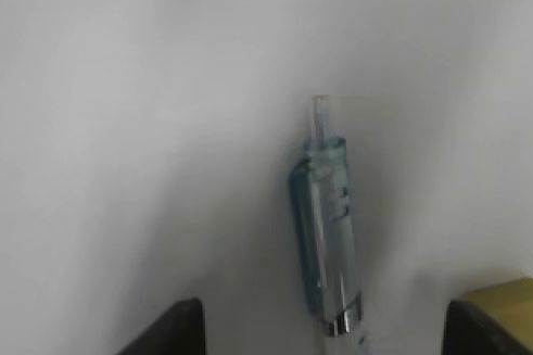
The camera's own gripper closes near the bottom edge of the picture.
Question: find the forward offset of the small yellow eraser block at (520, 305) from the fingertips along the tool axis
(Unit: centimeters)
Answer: ~2.1 cm

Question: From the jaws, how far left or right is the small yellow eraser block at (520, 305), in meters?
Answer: 0.053 m right

